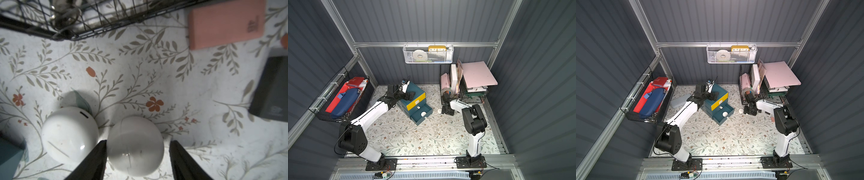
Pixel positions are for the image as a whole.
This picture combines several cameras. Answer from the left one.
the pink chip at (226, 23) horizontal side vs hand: right
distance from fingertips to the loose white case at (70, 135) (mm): 60
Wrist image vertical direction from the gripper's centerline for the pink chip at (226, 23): up
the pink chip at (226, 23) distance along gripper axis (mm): 16
